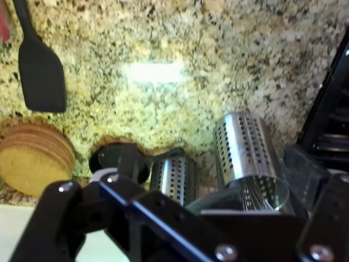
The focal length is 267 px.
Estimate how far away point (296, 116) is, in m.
0.576
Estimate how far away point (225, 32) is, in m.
0.479
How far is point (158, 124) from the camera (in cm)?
62.4
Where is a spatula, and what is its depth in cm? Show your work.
Location: (42, 74)
Endpoints: (18, 59), (55, 53)
Size in the image = sqrt((55 - 18)^2 + (59 - 53)^2) = 37 px
True size ≈ 7.9 cm
Distance = focal length * true size / size in the image = 267 * 7.9 / 37 = 57.0 cm
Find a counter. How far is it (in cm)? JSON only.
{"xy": [202, 131], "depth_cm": 62.5}
